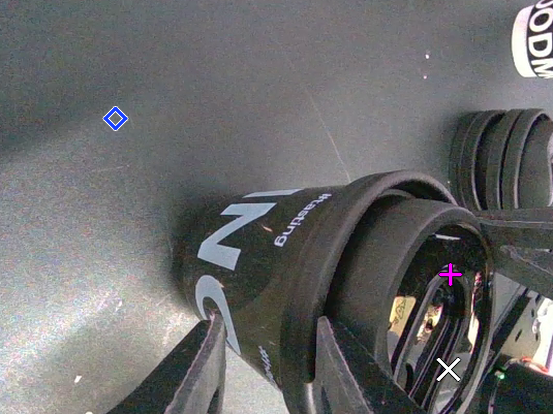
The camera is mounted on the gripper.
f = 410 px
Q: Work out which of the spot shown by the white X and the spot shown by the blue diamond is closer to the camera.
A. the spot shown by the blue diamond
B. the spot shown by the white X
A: B.
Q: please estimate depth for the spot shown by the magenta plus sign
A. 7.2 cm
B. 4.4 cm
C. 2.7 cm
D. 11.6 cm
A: D.
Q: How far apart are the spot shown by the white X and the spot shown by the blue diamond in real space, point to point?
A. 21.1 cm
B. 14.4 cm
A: B.
